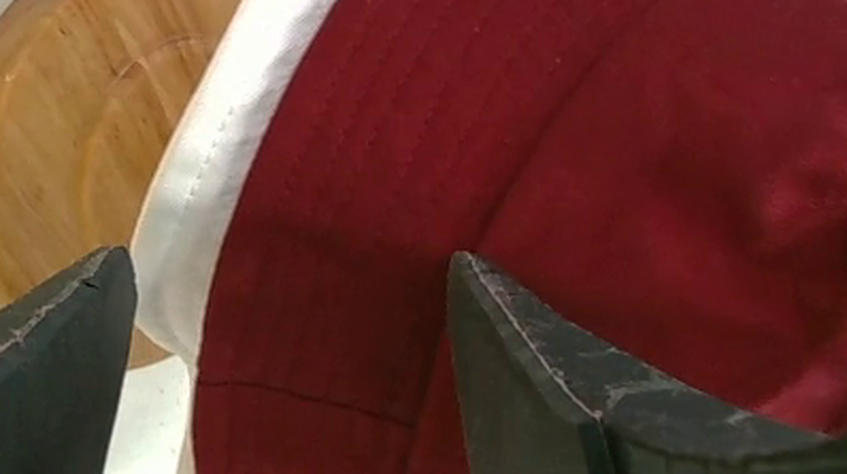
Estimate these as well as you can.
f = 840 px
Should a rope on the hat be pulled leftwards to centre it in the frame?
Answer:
yes
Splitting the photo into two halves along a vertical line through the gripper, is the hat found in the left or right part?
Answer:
right
